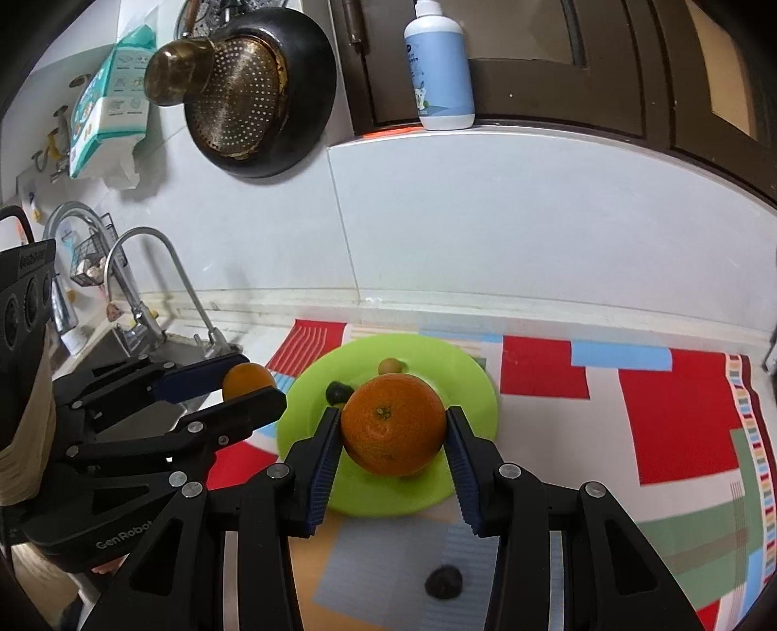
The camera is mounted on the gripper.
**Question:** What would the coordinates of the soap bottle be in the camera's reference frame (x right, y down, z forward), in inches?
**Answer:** [2.2, -9.0, 8.3]

